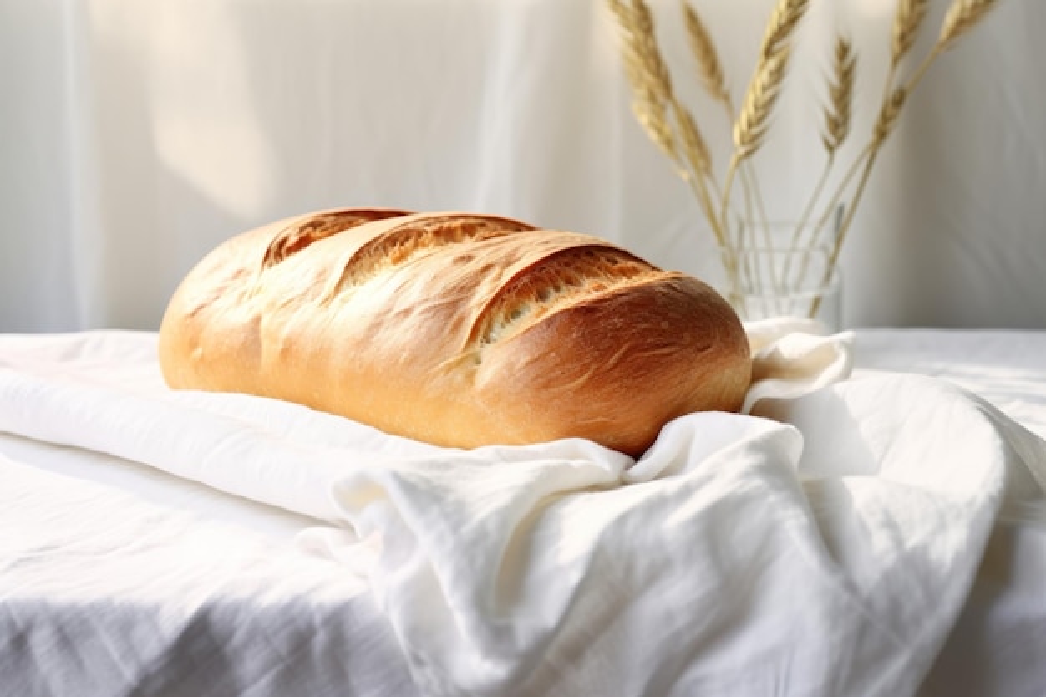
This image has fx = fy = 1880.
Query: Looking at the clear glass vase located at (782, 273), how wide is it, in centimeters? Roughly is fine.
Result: roughly 6 centimeters
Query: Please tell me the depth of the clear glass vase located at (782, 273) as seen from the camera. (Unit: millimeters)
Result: roughly 1183 millimeters
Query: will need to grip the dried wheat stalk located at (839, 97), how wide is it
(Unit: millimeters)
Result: roughly 15 millimeters
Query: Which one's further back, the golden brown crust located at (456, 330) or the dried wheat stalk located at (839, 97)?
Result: the dried wheat stalk
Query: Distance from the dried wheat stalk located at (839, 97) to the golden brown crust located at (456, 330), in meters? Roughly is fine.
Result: roughly 0.46 meters
